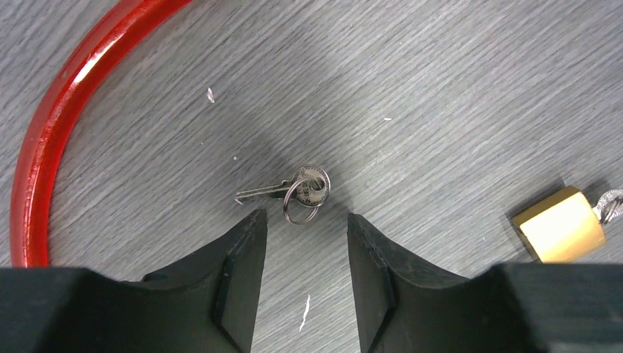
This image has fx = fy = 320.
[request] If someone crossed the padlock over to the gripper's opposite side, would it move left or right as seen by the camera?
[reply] left
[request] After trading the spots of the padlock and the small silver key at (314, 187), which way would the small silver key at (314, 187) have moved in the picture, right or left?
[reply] right
